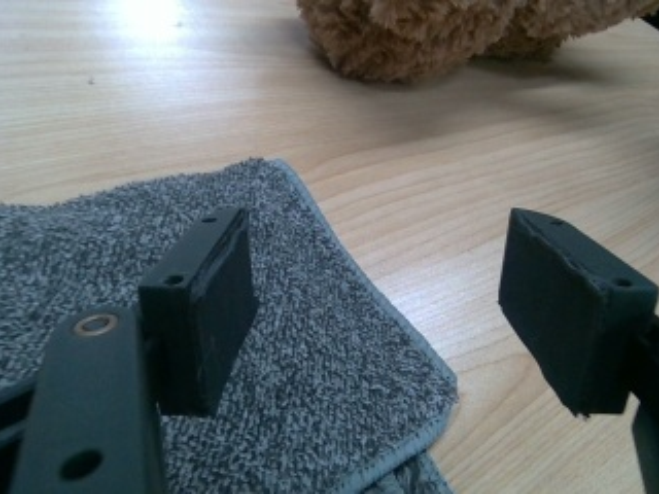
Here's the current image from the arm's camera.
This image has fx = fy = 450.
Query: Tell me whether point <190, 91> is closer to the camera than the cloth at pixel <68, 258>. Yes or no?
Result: no
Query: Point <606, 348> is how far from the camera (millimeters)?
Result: 71 mm
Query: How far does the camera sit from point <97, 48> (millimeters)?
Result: 240 mm
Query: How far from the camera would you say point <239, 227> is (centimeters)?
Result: 9.8 cm
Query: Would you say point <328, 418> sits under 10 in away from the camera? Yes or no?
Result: yes
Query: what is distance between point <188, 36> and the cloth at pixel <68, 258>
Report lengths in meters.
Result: 0.180 m
